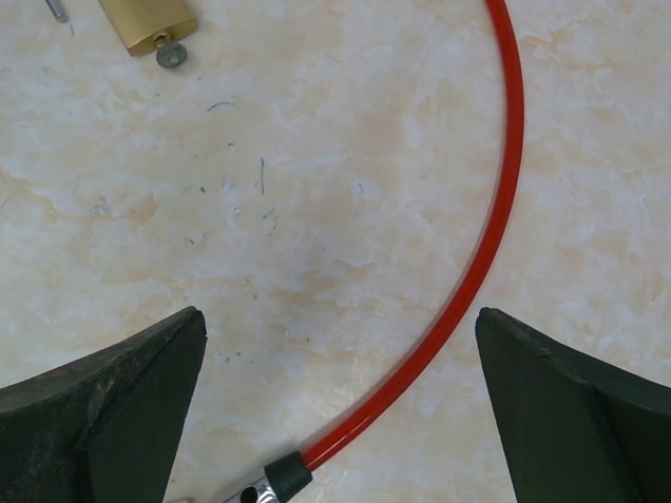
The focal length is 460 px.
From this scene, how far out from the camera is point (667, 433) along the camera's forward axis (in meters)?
0.060

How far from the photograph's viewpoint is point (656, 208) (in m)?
0.345

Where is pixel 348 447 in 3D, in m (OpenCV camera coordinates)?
(0.009, 0.125, 0.289)

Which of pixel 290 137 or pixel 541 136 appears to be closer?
pixel 290 137

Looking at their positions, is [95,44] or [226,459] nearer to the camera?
[226,459]

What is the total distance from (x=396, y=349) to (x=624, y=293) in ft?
0.598

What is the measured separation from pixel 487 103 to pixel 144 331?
30.0 centimetres

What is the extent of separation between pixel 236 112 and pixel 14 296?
0.575 feet

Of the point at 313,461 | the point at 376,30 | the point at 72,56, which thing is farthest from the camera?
the point at 376,30

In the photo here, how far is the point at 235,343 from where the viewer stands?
288 millimetres

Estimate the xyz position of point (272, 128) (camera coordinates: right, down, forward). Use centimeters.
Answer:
(-4.2, -8.3, 31.0)

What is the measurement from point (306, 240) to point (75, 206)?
0.143 m

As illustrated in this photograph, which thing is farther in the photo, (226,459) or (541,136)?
(541,136)

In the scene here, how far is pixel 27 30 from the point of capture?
296mm

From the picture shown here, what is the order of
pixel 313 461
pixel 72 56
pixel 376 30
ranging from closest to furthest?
pixel 313 461
pixel 72 56
pixel 376 30

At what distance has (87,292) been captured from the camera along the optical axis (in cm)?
28.0

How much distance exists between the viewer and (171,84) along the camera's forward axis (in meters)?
0.304

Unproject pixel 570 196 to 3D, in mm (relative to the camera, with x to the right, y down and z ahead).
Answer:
(177, -41, 335)

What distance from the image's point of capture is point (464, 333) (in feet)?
1.016

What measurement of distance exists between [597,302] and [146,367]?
32.4 cm

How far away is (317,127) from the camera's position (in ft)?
1.031

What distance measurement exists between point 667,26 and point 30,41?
48.3cm

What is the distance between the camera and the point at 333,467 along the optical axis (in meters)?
0.286
